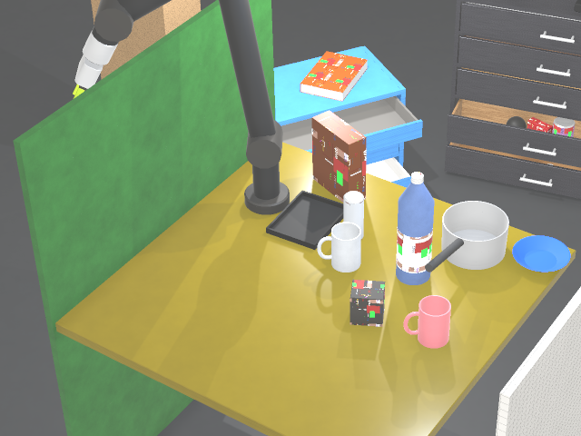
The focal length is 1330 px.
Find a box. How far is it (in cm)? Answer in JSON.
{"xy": [367, 302], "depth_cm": 319.5}
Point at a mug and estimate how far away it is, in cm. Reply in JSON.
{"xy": [431, 322], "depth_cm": 312.2}
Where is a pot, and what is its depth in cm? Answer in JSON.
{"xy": [472, 236], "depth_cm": 349.8}
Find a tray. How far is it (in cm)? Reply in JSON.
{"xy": [307, 220], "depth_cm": 357.2}
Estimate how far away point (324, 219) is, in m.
3.57
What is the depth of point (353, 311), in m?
3.22
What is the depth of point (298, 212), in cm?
360.1
